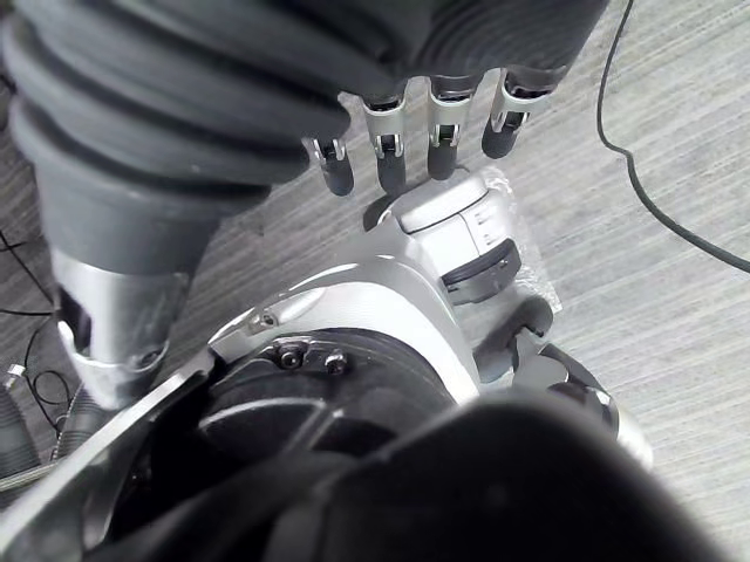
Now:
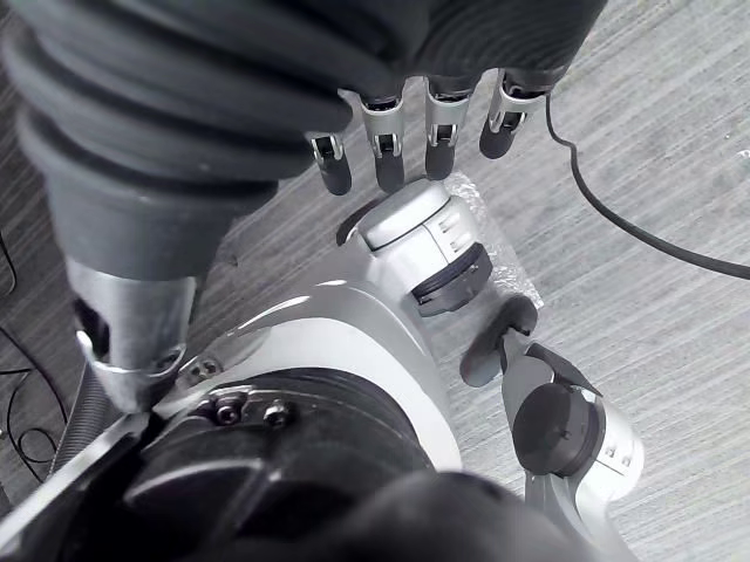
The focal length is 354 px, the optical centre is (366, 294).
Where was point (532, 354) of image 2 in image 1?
[547, 354]
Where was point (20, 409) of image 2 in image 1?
[38, 351]
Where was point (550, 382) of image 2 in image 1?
[564, 381]
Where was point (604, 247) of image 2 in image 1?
[631, 259]
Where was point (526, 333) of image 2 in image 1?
[540, 334]
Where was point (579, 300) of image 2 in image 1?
[598, 308]
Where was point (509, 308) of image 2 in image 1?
[525, 308]
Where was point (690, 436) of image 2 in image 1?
[690, 456]
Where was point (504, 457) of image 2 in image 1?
hidden
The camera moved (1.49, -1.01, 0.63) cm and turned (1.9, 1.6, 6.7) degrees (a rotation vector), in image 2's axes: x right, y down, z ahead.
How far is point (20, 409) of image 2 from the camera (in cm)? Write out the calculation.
In image 1: (38, 351)
Lens distortion: small
With the camera's turn undone = (38, 351) rotated by (-1.9, -1.6, -6.7) degrees = (26, 405)
Shift in x = 26 - 20 = 6 px, too small to triangulate
Depth by eye ≈ 75.9 cm
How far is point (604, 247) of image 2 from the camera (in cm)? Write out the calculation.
In image 1: (631, 259)
Lens distortion: small
With the camera's turn undone = (631, 259) rotated by (-1.9, -1.6, -6.7) degrees = (610, 242)
Shift in x = 610 - 604 = 6 px, too small to triangulate
Depth by eye ≈ 59.0 cm
